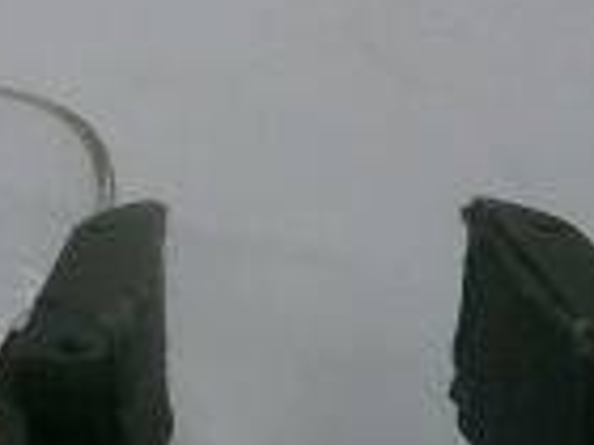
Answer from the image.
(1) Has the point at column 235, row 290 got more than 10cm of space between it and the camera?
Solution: Yes
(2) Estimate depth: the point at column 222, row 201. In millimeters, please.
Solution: 267mm
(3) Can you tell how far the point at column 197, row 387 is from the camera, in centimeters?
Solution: 21.9cm
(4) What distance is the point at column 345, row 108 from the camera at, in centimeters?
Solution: 29.6cm
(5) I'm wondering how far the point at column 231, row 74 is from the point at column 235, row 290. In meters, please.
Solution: 0.101m
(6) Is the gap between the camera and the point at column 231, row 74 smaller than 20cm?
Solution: No
